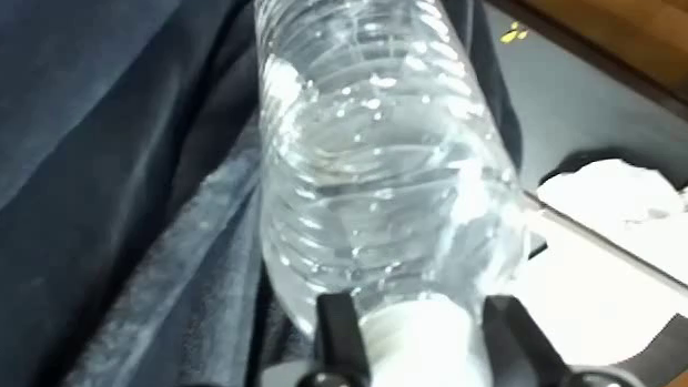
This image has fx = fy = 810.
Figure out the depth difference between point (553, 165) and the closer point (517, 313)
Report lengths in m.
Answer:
Around 0.911 metres.
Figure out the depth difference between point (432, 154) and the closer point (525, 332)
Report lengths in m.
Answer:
Around 0.031 metres.
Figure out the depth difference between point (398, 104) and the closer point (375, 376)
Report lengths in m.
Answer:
Around 0.037 metres.
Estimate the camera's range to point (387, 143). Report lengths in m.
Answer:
Around 0.185 metres.
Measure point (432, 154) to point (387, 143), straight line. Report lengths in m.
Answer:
Around 0.010 metres.
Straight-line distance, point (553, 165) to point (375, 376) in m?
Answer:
Around 0.952 metres.
